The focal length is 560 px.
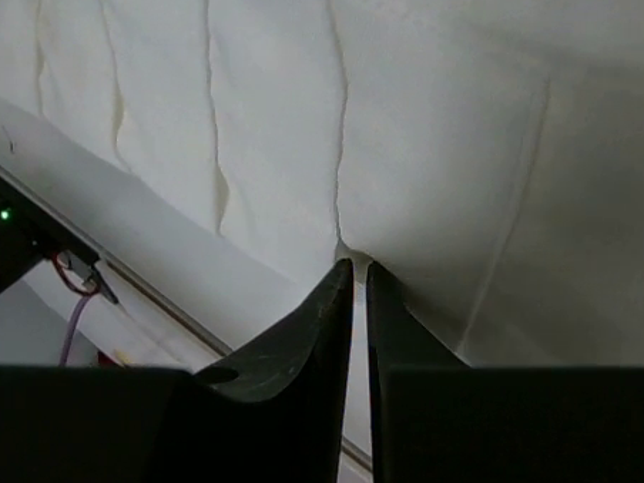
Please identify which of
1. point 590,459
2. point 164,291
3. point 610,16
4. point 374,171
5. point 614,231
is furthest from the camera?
point 164,291

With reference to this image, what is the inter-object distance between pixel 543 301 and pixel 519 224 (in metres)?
0.022

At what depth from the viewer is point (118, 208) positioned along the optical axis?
12.87 inches

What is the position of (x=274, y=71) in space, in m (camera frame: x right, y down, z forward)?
(-0.012, -0.043, 0.141)

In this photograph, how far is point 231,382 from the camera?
0.074 meters

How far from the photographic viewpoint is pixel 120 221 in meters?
0.345

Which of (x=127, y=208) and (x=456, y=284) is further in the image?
(x=127, y=208)

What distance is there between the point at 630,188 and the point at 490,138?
0.028 m

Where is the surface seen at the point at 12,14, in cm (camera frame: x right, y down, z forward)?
(-11.3, -8.3, 20.9)

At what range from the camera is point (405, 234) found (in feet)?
0.467

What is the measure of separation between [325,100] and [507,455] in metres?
0.114

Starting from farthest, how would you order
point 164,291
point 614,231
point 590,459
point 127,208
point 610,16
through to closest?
point 164,291, point 127,208, point 614,231, point 610,16, point 590,459

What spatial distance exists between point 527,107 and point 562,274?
0.132ft

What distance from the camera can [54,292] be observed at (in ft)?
2.648

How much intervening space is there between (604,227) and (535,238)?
0.016 meters

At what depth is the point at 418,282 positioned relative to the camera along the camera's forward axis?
148 millimetres

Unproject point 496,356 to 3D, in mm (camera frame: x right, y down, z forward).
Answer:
(47, 31, 147)

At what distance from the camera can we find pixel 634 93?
0.083 metres

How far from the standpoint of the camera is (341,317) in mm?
104

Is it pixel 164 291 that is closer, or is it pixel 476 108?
pixel 476 108

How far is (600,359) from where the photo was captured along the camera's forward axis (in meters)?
0.124

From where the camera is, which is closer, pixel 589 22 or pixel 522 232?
pixel 589 22

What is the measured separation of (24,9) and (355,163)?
0.471ft
